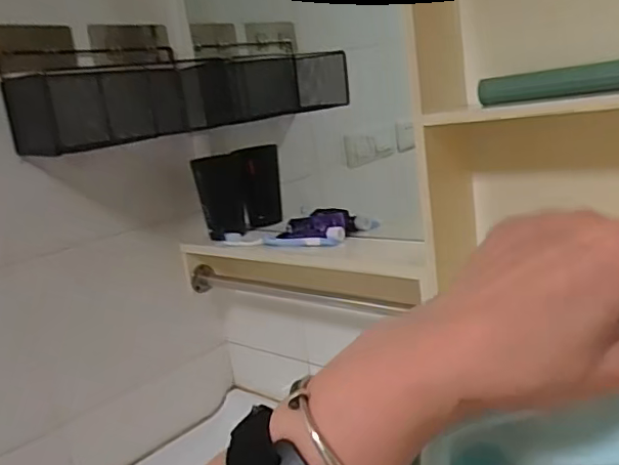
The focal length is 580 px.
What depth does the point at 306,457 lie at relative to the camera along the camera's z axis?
0.685 ft

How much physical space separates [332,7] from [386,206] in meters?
0.465

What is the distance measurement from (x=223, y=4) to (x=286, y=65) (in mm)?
196

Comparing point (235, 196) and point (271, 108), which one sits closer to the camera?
point (235, 196)

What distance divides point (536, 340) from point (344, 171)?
1.148 m

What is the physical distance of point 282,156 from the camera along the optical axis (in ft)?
4.146

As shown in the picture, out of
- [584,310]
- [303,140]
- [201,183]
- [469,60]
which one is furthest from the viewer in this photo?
[303,140]

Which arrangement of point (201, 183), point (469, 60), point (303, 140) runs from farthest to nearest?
point (303, 140) → point (201, 183) → point (469, 60)

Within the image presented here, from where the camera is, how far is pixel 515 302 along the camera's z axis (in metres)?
0.212

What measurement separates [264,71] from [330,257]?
0.463m

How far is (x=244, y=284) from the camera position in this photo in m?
0.979

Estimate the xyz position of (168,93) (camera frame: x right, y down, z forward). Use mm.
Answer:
(-238, -233, 970)

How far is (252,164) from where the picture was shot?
95.3 centimetres

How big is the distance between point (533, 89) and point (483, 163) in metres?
0.112

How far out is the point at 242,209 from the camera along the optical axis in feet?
3.102

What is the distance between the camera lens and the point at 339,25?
125.6 cm

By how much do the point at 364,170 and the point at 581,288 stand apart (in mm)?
1166

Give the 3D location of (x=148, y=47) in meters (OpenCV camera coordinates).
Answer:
(-0.274, -0.315, 0.981)

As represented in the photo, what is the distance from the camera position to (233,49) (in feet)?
3.609

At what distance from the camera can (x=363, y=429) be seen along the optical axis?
20.7 centimetres

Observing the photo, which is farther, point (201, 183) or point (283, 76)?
point (283, 76)

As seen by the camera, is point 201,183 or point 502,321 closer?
point 502,321

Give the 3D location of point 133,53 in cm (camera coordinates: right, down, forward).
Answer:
(-28.9, -29.3, 94.5)
